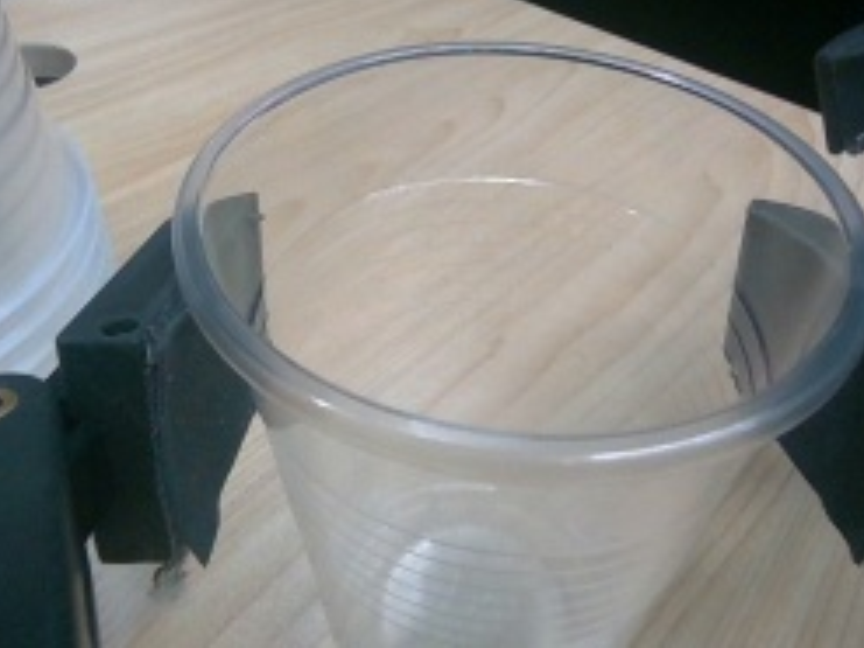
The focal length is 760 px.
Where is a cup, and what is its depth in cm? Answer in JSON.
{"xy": [505, 190], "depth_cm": 13.8}
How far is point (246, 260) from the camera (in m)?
0.097
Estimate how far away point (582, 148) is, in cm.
12.9
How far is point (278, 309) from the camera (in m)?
0.113
